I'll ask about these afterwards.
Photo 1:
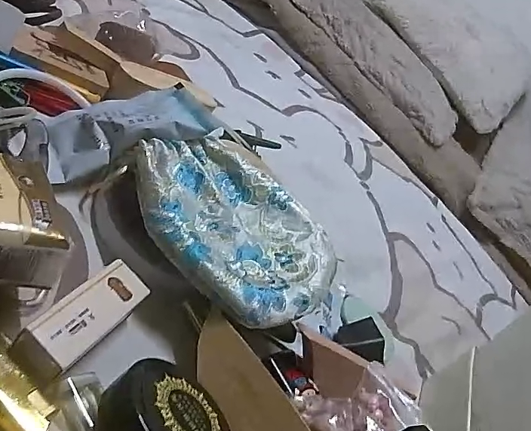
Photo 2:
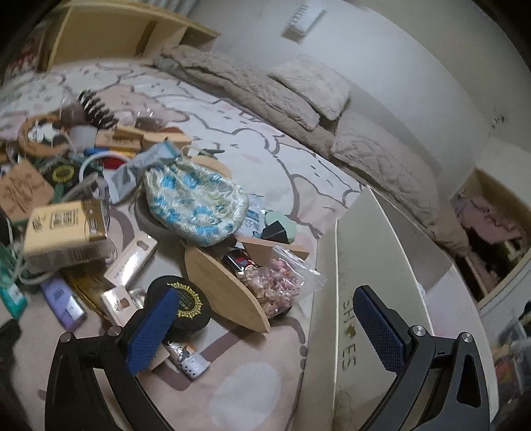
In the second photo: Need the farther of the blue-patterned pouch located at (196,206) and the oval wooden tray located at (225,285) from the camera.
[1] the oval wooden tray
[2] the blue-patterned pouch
2

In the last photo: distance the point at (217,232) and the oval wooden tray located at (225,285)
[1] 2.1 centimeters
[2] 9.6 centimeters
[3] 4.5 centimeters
3

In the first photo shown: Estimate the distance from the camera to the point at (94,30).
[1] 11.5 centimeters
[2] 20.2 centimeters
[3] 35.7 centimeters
3

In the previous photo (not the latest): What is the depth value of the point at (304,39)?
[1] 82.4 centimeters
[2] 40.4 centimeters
1

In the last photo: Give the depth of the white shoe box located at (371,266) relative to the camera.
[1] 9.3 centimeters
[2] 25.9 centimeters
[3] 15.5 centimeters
3

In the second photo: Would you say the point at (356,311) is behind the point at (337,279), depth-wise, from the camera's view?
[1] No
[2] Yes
1

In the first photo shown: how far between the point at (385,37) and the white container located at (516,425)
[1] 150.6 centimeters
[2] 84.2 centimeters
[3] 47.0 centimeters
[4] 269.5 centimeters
2

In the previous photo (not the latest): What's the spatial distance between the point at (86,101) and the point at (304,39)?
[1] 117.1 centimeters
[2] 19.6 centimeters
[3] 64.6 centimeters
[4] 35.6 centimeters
3

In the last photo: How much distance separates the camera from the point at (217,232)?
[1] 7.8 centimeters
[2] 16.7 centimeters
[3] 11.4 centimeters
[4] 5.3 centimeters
2

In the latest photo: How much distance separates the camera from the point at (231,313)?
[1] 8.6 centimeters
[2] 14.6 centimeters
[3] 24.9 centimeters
2

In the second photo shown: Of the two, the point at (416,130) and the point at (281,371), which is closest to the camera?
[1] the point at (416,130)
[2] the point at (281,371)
2

